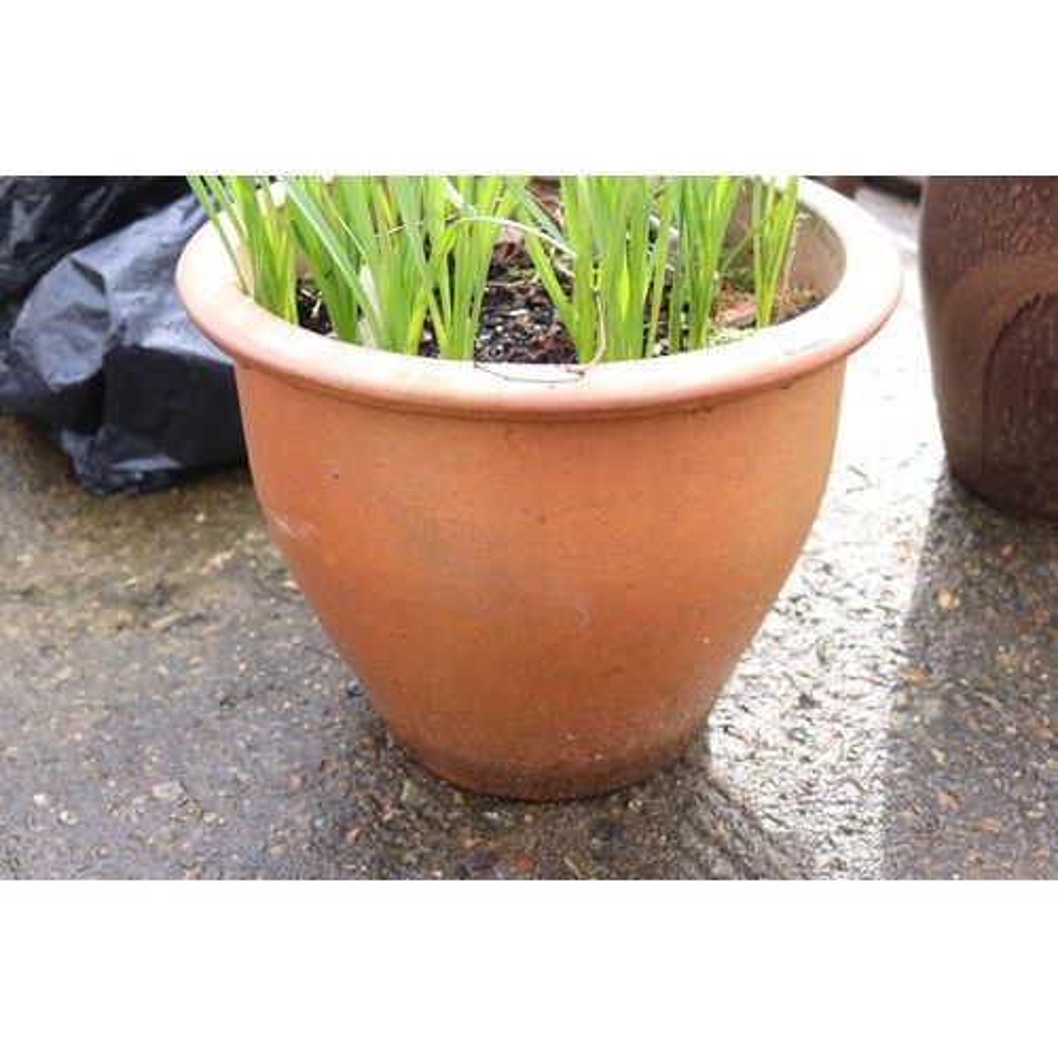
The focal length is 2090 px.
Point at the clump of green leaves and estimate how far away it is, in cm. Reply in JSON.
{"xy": [460, 227], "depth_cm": 112.2}
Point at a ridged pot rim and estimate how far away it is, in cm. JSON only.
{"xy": [557, 384], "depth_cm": 108.4}
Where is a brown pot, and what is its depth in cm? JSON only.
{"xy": [546, 515], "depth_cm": 113.4}
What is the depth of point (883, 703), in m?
1.423
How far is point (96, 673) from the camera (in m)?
1.462
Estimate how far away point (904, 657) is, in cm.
146.3
